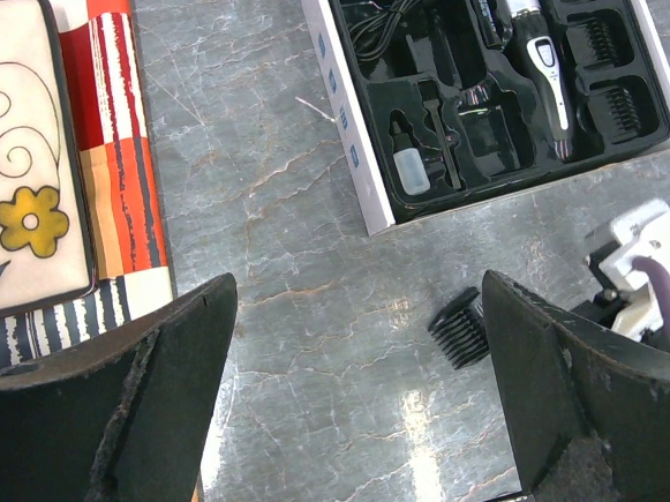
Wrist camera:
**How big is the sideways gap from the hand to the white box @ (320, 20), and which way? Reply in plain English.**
The off-center distance of the white box @ (320, 20) from the gripper centerline is 2.9cm left.

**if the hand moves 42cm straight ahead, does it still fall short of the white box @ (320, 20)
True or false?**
False.

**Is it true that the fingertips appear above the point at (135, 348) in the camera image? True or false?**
True.

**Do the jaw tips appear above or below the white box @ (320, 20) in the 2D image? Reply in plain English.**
The jaw tips appear below the white box @ (320, 20) in the 2D image.

